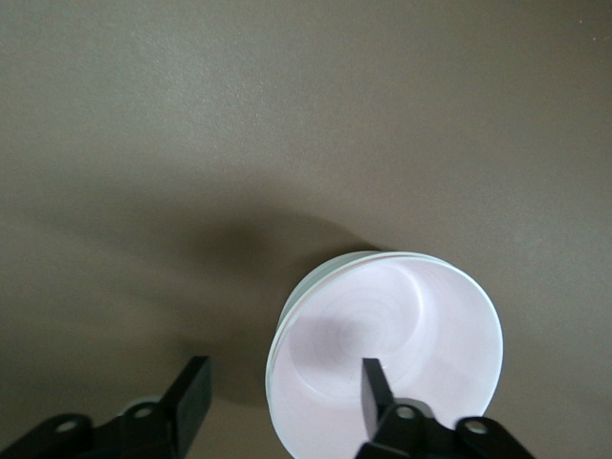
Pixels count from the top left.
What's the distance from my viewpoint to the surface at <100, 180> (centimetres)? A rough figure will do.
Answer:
17cm
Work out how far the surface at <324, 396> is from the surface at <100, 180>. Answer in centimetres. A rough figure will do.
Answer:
16cm
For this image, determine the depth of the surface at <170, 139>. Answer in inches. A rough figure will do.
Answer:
7in
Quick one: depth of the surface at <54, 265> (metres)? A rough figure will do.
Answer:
0.18m
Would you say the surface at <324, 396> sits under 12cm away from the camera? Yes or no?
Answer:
no
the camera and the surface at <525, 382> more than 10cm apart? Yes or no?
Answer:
yes
